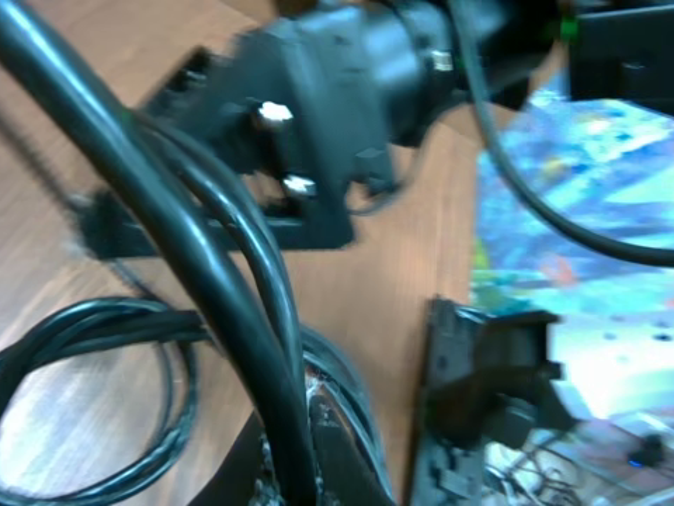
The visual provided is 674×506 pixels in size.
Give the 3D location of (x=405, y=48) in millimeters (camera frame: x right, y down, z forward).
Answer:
(26, -78, 177)

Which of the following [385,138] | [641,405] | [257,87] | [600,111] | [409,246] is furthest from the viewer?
[600,111]

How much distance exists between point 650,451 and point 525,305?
0.745 m

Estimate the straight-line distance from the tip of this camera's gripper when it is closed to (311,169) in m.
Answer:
0.070

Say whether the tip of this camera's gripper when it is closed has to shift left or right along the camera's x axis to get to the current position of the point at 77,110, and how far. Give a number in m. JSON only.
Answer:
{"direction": "left", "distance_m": 0.021}

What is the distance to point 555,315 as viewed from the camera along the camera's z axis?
36.0 cm

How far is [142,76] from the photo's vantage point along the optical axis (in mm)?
583

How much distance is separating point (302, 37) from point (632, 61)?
12.8cm

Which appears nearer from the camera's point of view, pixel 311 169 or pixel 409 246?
pixel 311 169

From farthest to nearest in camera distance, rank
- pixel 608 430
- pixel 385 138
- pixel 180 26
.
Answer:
pixel 608 430 → pixel 180 26 → pixel 385 138

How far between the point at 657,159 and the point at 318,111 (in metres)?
0.901

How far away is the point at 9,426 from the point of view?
31.5 cm

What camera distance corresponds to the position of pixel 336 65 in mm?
133

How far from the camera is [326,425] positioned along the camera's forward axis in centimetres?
7.6

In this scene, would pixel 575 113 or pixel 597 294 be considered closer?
pixel 575 113

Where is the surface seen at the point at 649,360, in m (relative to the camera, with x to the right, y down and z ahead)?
(0.196, 0.068, 0.299)

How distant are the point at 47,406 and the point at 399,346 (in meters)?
0.342

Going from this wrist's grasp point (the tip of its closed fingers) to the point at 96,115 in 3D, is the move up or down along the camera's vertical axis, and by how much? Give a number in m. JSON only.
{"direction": "up", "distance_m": 0.049}

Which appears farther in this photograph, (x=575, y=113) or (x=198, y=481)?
(x=575, y=113)

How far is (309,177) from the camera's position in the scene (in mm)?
135

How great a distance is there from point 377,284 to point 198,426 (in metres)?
0.263

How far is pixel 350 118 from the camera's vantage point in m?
0.140

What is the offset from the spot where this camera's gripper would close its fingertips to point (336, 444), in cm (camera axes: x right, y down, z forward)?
(0.8, -0.4, -2.5)

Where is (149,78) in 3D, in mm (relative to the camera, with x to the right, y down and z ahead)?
(-249, -232, 586)

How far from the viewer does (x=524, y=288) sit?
1074 millimetres

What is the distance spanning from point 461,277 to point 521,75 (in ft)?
1.408

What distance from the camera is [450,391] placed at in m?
0.415
